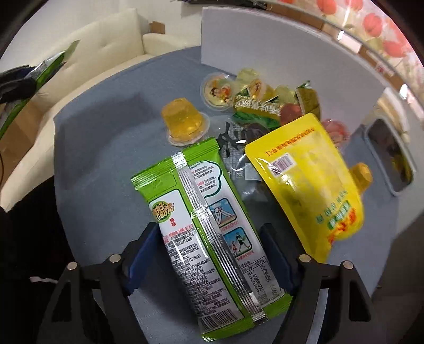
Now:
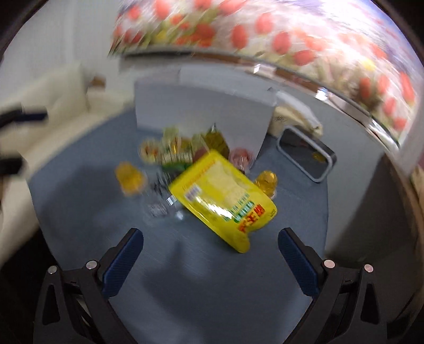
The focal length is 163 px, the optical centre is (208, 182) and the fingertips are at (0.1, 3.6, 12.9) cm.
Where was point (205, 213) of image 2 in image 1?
[292, 202]
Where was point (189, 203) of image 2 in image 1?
[273, 180]
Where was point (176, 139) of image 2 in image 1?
[258, 83]
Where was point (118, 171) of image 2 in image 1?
[167, 109]
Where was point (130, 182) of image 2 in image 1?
[182, 126]
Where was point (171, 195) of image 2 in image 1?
[244, 157]
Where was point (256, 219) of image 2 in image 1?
[346, 229]
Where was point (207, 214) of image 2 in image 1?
[295, 204]
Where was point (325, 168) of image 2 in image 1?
[407, 183]
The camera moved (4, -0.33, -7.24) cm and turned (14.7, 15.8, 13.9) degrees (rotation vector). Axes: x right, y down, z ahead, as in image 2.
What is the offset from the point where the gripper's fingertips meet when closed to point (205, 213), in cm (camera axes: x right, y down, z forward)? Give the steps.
In image 1: (292, 202)
Lens distortion: too large to triangulate
Depth by eye ≈ 18.7 cm
Right of the camera = (x - centre x) · depth / focal length = (205 - 208) · 18.7 / 163 = -0.3 cm
Down from the camera = (y - centre y) · depth / focal length = (213 - 182) · 18.7 / 163 = 3.6 cm
Offset = (right, down, depth) - fingertips = (-0.3, 3.6, 18.7) - (0.1, 3.6, 12.9) = (-0.4, 0.0, 5.8) cm
Between the fingers? no
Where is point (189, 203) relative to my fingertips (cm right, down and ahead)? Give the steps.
In image 1: (273, 180)
Lens distortion: small
Corrected for the turn = (273, 180) rotated by (-14.7, -15.8, -13.9) degrees = (229, 211)
Shift in x = 229 - 189 = 40 px
Pixels from centre = 229 - 208 = 21 px
Depth = (focal length · move right - pixels from centre · move ahead) / shift = (163 · 4 - 21 · (-7.24)) / 40 = (652 - (-152.04)) / 40 = 804.04 / 40 = 20.1 cm
Right of the camera = (x - centre x) · depth / focal length = (189 - 208) · 20.1 / 163 = -2.3 cm
Down from the camera = (y - centre y) · depth / focal length = (203 - 182) · 20.1 / 163 = 2.6 cm
Offset = (right, down, depth) - fingertips = (-2.3, 2.6, 20.1) - (0.1, 3.6, 12.9) = (-2.4, -1.0, 7.2) cm
Between the fingers? no
